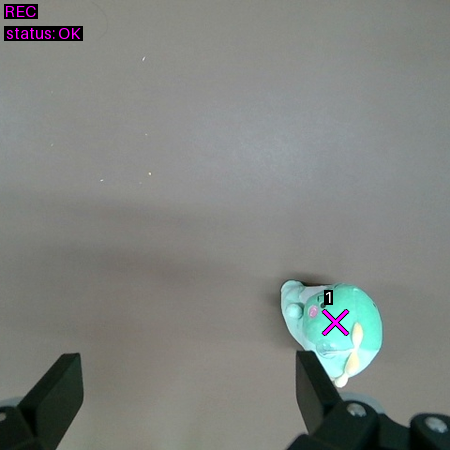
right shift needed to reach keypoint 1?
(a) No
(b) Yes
(b) Yes
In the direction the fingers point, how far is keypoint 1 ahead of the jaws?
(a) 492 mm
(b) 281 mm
(b) 281 mm
